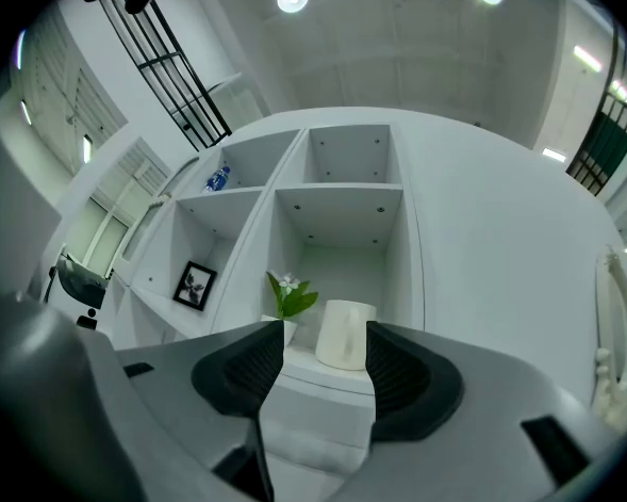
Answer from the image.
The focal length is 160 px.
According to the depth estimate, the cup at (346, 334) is 0.19 m from the camera.
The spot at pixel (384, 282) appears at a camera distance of 0.39 m.
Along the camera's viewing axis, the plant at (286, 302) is 0.28 m out.
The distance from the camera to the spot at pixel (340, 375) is 0.16 m.
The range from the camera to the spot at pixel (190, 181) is 0.49 m.
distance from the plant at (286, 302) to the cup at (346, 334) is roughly 0.13 m
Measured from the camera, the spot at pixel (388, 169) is 0.43 m away.
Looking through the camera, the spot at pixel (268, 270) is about 0.33 m away.
